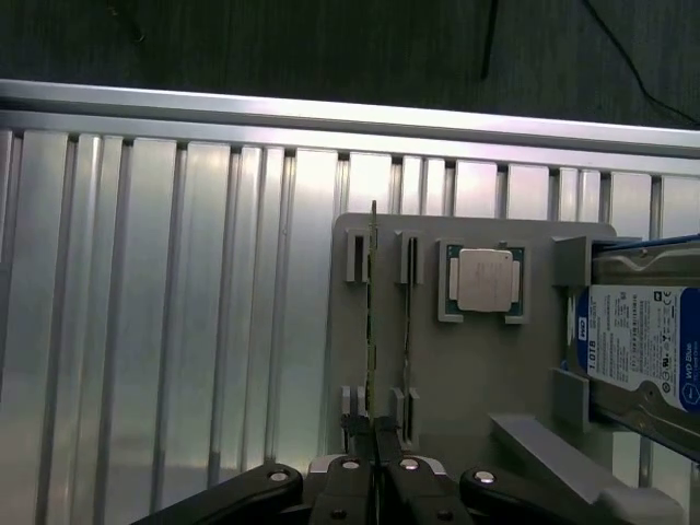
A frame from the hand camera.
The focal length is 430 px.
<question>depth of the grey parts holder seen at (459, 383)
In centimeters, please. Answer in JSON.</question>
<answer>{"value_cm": 31}</answer>
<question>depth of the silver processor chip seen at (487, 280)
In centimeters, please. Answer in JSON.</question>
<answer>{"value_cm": 30}</answer>
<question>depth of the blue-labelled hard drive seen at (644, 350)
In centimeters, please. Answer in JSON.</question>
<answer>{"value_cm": 23}</answer>
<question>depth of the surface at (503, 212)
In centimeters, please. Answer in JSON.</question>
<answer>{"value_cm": 32}</answer>
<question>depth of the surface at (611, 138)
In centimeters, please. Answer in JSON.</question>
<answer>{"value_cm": 33}</answer>
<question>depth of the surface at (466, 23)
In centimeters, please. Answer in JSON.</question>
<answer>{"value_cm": 119}</answer>
